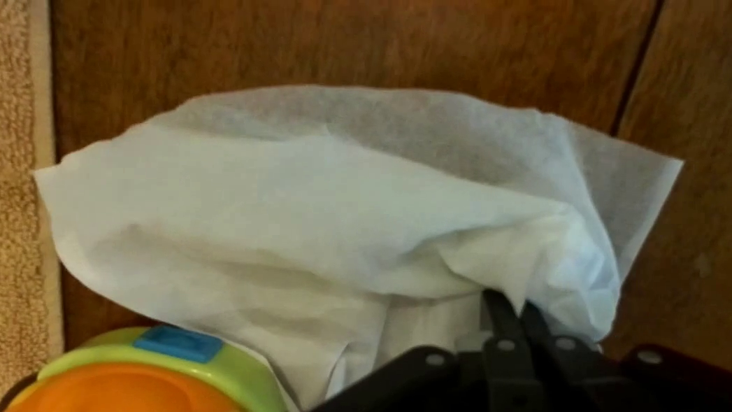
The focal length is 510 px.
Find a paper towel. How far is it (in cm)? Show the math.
Position in the image: (280, 202)
Edge pixels: (89, 288), (682, 163)
Size in the image = √((682 − 89)² + (288 − 163)²) = 606 px
Real size ≈ 18.9 cm
Distance = focal length × real size / size in the image = 510 × 18.9 / 606 = 15.9 cm
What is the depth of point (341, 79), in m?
0.154
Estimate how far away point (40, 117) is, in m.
0.157
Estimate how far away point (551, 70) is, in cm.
15.2
